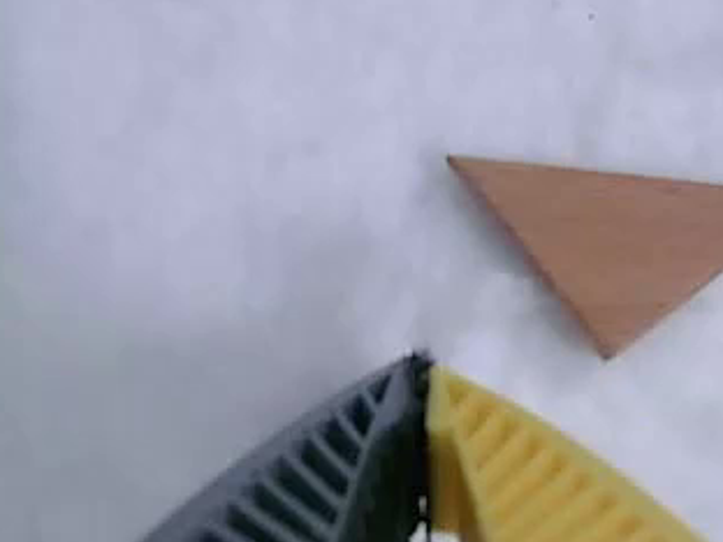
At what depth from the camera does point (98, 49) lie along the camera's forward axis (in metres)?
0.15

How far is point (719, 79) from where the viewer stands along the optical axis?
0.14m

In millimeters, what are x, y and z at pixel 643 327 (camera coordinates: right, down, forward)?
(36, 7, 132)

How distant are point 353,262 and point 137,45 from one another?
44 mm

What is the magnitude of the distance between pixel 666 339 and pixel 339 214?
1.87 inches

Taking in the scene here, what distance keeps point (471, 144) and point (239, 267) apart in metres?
0.04

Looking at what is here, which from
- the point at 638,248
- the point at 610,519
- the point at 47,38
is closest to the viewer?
the point at 610,519

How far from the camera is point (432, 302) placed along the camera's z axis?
0.466 feet

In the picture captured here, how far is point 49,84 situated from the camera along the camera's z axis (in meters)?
0.15

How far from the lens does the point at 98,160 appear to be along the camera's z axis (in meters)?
0.15

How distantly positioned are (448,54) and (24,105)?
0.06 meters

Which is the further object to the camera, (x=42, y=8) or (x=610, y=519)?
(x=42, y=8)

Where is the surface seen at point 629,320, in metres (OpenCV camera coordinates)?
(0.034, 0.007, 0.132)

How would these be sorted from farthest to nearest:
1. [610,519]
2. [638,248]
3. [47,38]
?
[47,38] > [638,248] > [610,519]

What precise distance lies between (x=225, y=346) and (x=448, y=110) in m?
0.04

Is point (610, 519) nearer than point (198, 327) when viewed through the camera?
Yes

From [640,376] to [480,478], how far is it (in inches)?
1.51

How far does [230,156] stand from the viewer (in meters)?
0.15

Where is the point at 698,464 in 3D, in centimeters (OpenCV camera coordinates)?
(4.4, 2.5, 13.5)

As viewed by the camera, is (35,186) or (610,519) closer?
(610,519)

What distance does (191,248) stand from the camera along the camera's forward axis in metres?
0.15

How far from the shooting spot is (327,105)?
147 mm

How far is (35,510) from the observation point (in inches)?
5.78
